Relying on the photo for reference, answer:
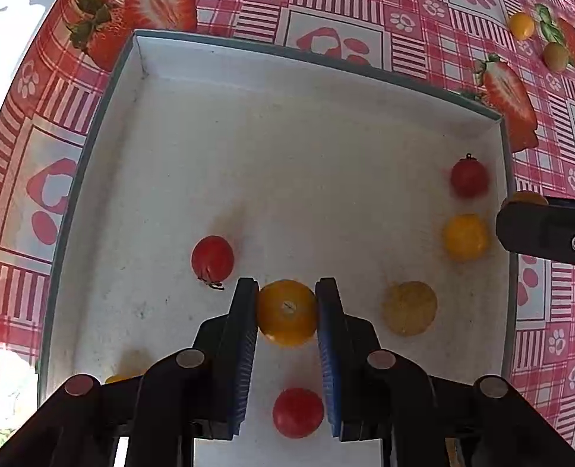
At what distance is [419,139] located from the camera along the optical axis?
196 mm

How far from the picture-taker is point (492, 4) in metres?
0.241

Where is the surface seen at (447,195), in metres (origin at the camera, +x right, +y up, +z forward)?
(0.090, 0.020, 0.192)

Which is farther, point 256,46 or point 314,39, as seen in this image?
point 314,39

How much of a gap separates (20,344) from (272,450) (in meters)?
0.129

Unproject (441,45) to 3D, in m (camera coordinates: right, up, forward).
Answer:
(0.111, 0.131, 0.219)

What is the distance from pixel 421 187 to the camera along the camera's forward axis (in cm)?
19.0

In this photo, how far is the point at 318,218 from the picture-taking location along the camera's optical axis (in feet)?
0.582

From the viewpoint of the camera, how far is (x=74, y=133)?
159mm

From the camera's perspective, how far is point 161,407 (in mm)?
65

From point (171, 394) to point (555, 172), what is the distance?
10.83 inches

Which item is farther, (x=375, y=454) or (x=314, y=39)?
(x=314, y=39)

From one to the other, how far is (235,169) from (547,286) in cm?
21.0

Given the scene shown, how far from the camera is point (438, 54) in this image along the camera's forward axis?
217 millimetres

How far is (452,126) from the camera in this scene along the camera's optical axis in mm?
191

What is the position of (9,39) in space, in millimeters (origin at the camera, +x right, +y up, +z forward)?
(-808, 530, 716)

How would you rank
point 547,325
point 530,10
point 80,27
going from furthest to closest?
point 530,10, point 547,325, point 80,27

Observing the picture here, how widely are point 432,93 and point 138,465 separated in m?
0.194

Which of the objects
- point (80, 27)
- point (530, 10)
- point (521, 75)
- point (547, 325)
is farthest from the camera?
point (530, 10)

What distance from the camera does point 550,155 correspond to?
21.7 cm

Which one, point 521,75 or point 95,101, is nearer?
point 95,101

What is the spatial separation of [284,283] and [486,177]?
5.44 inches

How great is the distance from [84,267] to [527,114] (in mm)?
298
